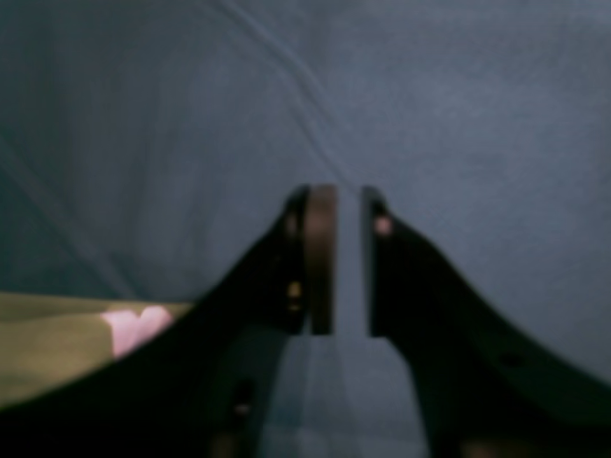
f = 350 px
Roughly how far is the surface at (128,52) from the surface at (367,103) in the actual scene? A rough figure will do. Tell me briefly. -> About 5 in apart.
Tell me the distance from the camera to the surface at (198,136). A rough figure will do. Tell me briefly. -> Somewhere near 8 in.
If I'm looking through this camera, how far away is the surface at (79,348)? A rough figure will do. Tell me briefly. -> Its depth is about 7 in.
